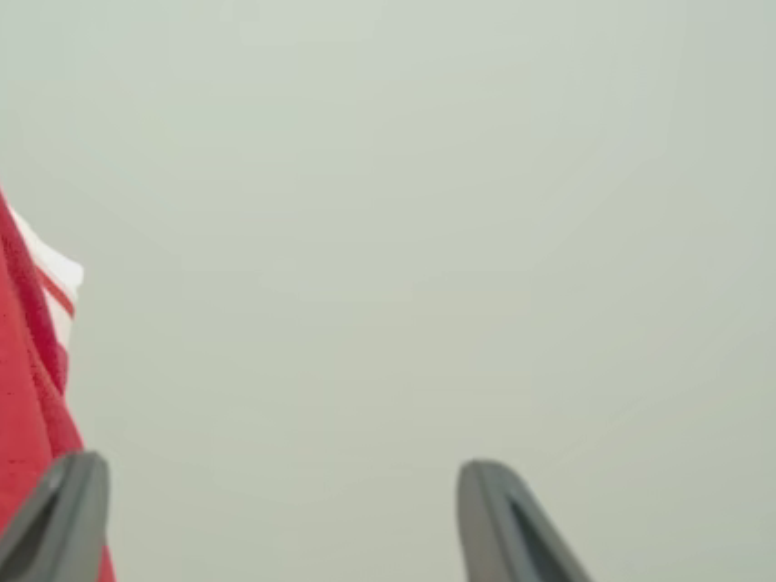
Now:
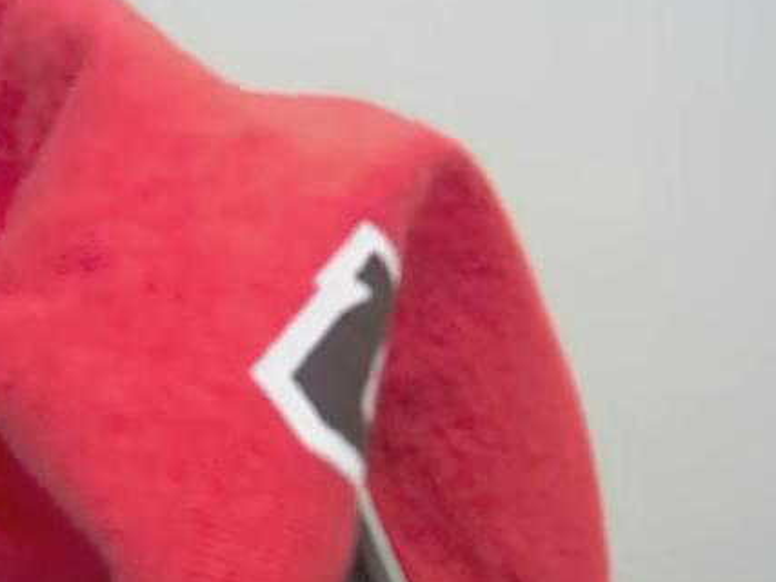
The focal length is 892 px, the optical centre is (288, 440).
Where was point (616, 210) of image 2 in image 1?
[500, 350]
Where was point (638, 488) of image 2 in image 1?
out of view
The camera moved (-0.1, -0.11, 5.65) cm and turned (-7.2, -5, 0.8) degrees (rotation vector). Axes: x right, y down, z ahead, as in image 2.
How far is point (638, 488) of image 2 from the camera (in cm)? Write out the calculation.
In image 1: out of view, so can't triangulate
Depth by eye ≈ 63.2 cm
